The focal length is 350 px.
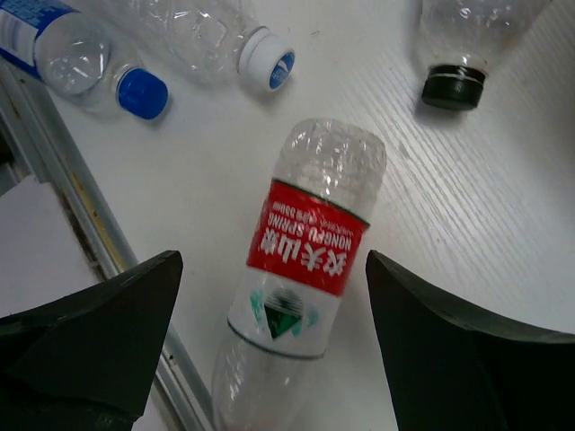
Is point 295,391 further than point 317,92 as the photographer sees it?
No

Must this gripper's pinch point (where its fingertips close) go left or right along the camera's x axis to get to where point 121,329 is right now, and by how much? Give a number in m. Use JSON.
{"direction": "left", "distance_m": 0.040}

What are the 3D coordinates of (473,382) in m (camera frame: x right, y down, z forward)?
(0.036, 0.031, 0.066)

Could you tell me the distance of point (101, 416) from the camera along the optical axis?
0.289 ft

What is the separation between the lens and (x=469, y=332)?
0.07 m

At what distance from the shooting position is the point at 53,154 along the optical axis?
288 millimetres

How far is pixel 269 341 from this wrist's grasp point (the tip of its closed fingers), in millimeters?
59

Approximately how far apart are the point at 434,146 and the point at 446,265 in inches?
3.02

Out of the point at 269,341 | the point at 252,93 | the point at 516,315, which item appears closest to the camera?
the point at 269,341

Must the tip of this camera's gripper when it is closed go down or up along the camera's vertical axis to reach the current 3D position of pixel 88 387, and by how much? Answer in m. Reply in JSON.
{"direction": "down", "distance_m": 0.023}

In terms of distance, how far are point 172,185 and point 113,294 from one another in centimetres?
18.0

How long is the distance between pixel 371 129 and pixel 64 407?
21.5 centimetres

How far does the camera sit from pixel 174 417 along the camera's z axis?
0.26m

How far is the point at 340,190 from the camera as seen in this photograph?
184 mm

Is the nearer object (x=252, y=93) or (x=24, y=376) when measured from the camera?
(x=24, y=376)

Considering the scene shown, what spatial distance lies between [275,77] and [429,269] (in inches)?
6.17

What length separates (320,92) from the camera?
241mm

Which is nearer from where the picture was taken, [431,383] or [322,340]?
[431,383]

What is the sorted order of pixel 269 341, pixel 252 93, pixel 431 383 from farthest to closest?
pixel 252 93 → pixel 269 341 → pixel 431 383

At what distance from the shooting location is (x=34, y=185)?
0.950ft

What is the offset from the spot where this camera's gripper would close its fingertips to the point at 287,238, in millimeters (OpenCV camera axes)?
(6, -8, 33)

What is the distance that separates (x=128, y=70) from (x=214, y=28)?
6.4 centimetres

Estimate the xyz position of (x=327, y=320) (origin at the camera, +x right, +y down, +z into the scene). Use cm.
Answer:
(2.2, 5.4, 19.3)

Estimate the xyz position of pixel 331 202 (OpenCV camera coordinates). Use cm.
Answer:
(2.3, -1.0, 18.1)

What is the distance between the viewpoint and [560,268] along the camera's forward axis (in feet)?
0.69

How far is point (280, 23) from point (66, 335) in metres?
0.24

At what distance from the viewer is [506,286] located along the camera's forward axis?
8.57 inches
